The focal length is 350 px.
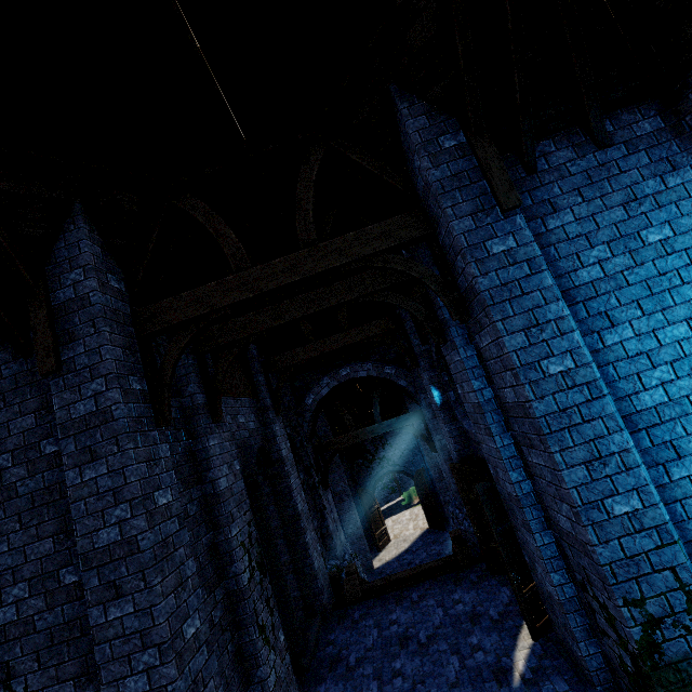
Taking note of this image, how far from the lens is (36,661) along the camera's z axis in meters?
3.97

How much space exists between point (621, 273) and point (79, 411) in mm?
6672

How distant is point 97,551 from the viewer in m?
3.83

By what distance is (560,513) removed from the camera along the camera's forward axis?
387 cm

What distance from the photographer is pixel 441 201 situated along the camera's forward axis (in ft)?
13.7

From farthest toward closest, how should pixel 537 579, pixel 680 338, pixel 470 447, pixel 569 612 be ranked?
pixel 470 447
pixel 537 579
pixel 569 612
pixel 680 338

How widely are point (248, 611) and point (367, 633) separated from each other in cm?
384

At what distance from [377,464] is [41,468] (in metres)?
18.7

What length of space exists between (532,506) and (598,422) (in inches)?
91.4

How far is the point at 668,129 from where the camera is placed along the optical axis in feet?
14.4

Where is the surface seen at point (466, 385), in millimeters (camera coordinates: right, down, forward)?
(2039, 667, 5852)

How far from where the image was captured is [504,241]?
4020 mm

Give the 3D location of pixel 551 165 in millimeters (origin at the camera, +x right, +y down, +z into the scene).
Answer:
(2639, -2307, 4434)

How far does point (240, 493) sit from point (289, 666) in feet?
9.73

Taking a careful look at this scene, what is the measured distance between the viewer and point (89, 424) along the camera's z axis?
409 cm

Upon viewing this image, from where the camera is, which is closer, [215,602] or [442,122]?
[442,122]

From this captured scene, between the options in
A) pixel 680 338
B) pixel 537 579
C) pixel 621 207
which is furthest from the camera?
pixel 537 579

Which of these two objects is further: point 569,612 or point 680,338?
point 569,612

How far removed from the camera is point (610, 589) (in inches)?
132

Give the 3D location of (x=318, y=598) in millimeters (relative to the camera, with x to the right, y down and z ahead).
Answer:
(-699, 6402, 8773)

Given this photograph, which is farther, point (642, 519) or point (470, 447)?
point (470, 447)

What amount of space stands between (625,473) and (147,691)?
5363 mm

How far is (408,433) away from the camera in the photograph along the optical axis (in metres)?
21.3
